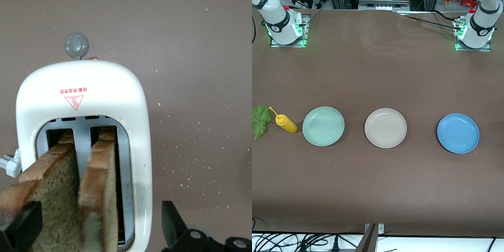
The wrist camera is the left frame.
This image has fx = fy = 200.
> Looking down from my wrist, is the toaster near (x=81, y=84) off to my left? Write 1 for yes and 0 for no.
1
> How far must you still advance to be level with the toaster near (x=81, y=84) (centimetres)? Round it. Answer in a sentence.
The axial distance from the jaws to the toaster near (x=81, y=84) is 2 cm.
